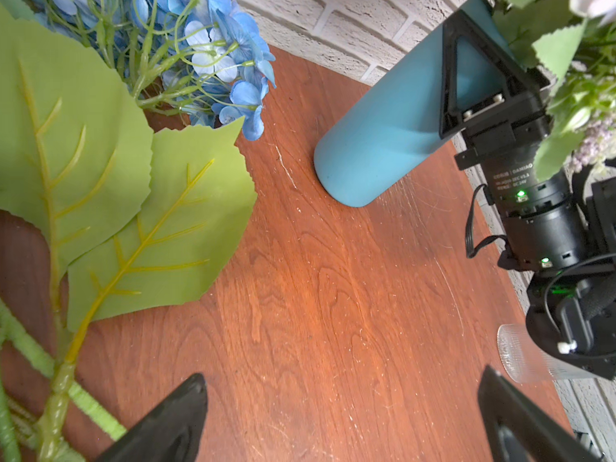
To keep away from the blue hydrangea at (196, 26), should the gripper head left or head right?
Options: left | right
right
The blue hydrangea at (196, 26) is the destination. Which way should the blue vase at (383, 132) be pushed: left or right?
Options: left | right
left
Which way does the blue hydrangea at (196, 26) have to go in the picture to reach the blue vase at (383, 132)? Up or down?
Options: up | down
down
